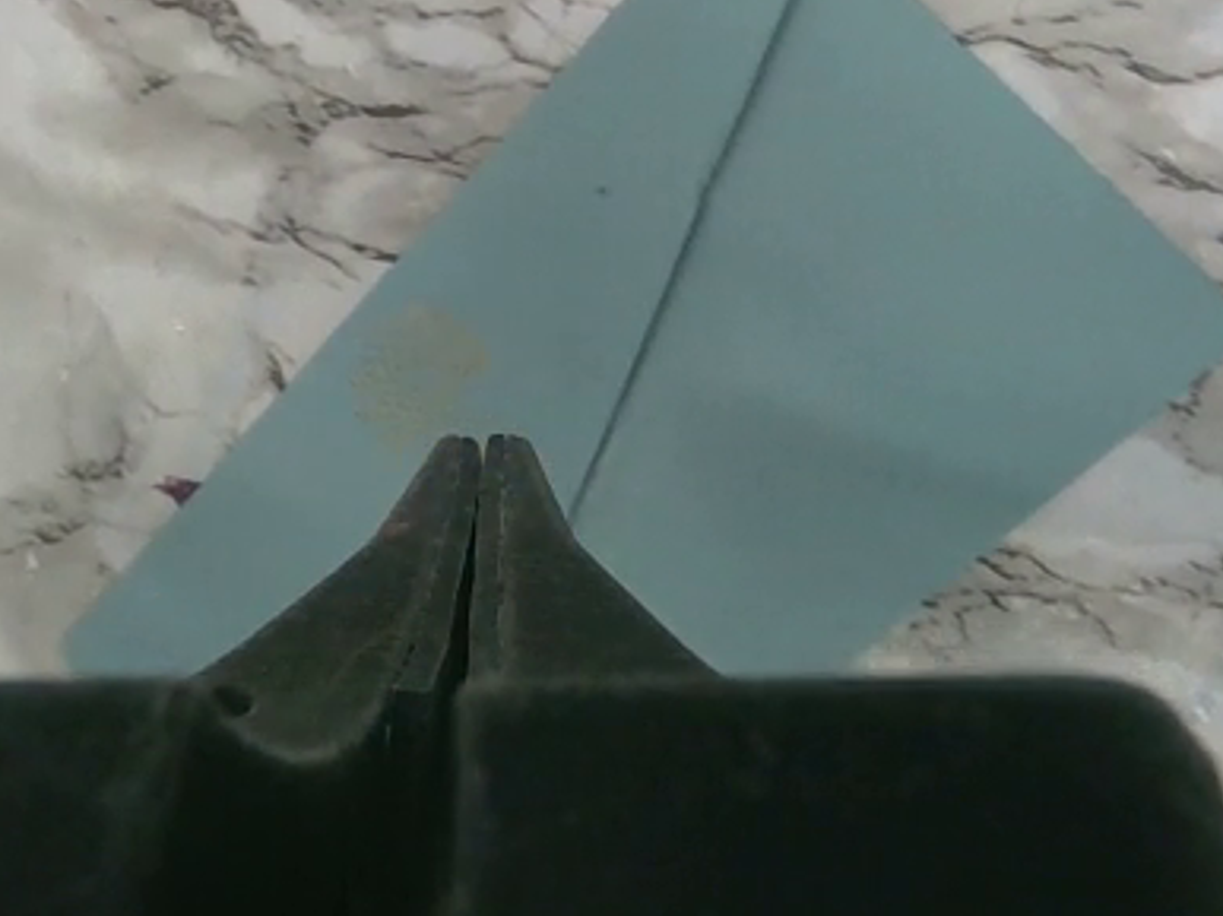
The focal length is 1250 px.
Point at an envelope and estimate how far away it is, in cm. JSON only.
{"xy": [806, 309], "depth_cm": 21.4}
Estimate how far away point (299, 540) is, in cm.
25.3
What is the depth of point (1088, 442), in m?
0.203
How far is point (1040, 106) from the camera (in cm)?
19.8
